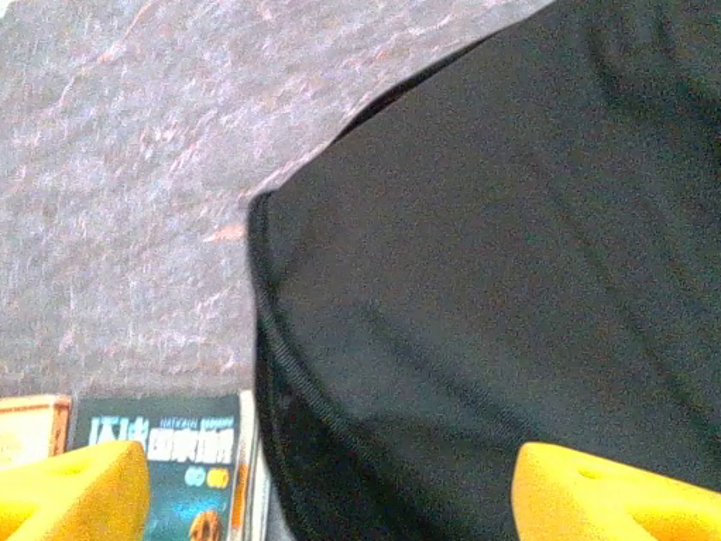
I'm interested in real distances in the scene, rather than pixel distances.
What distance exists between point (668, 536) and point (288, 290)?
0.188 meters

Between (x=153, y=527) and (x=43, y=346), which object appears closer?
(x=153, y=527)

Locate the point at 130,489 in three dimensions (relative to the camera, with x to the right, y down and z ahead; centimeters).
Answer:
(-3.6, 3.4, 8.5)

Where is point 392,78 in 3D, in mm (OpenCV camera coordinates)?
(24, -145, 414)

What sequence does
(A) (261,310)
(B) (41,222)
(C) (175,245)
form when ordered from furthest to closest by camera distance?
(B) (41,222) > (C) (175,245) > (A) (261,310)

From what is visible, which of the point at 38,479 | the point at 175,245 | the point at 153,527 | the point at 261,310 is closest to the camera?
the point at 38,479

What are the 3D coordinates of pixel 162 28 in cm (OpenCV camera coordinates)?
(-19.3, -23.5, 52.1)

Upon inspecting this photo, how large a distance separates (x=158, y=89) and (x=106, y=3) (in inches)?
6.36

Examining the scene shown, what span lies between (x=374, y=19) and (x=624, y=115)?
0.261 metres

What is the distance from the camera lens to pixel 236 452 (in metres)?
0.337

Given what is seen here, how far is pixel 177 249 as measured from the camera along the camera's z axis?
0.428 metres

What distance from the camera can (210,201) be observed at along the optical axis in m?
0.433

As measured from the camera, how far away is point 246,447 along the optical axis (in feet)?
1.093

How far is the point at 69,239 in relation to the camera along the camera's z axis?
1.541ft

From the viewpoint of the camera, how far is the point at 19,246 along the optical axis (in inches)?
19.22

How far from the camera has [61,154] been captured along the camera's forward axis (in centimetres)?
51.0

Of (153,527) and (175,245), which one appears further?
(175,245)

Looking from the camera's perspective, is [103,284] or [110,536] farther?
[103,284]

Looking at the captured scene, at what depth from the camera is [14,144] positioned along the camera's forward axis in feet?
1.771

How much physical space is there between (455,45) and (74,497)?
403mm

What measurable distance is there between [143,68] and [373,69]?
238 millimetres

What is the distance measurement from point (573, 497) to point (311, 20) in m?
0.461

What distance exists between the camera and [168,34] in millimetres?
516
